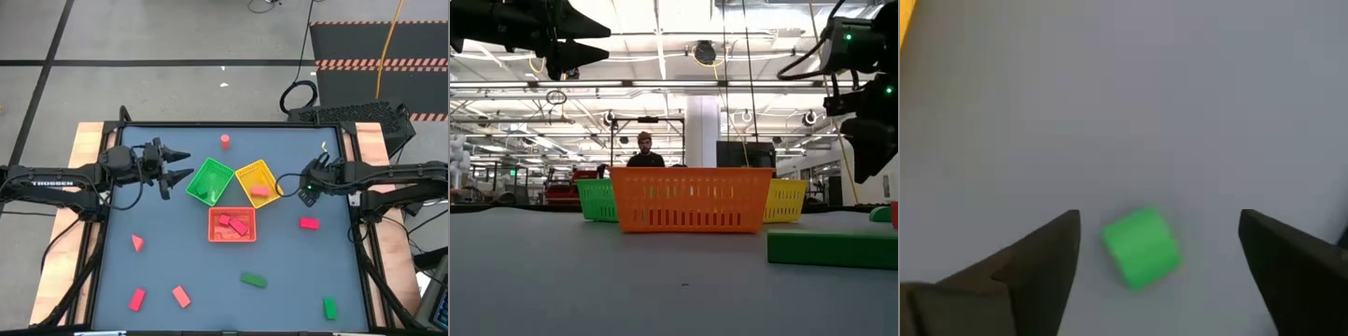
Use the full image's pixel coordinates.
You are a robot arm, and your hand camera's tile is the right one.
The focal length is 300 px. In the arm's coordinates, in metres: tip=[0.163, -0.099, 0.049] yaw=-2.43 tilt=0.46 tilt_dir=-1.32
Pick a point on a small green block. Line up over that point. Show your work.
Small green block: at (1141, 247)
Where the gripper would land: (1128, 208)
Error right in the image ≈ 0.002 m
Error up in the image ≈ -0.018 m
Image right, in the arm's axes = (cos(yaw), sin(yaw)) = (cos(-2.43), sin(-2.43)) = (-0.757, -0.653)
Image up, in the arm's axes = (-sin(yaw), cos(yaw)) = (0.653, -0.757)
Move = error right × image right + error up × image up = 0.002 × (-0.757, -0.653) + (-0.018) × (0.653, -0.757) = (-0.013, 0.012) m
Target = tip + move = (0.163, -0.099) + (-0.013, 0.012) = (0.150, -0.087) m
Length of the move = √((-0.013)² + 0.012²) = 0.018 m
Already lined up (within 0.02 m)? 0.018 < 0.02, so yes
